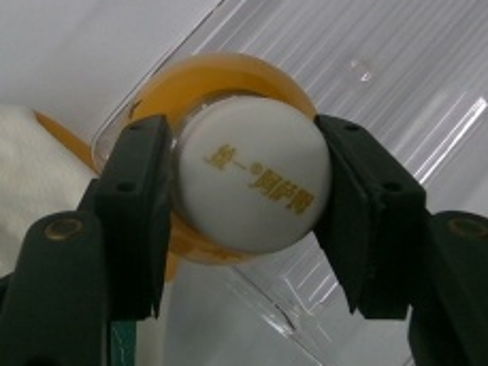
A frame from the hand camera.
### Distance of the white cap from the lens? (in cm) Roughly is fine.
Around 9 centimeters

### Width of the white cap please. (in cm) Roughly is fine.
Around 3 centimeters

